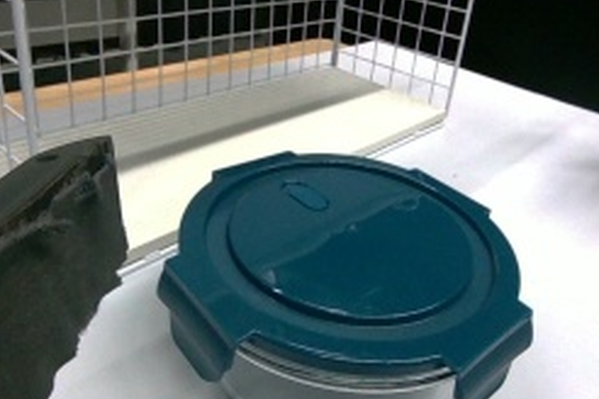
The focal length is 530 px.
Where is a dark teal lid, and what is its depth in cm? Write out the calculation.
Location: (342, 268)
Endpoints: (178, 254), (516, 299)
Size in pixels = sqrt((516 - 178)^2 + (299 - 254)^2) = 341 px
Real size ≈ 14.0 cm
Depth = focal length * real size / size in pixels = 530 * 14.0 / 341 = 21.8 cm
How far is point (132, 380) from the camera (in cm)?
23.2
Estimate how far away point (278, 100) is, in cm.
50.3
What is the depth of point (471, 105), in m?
0.61
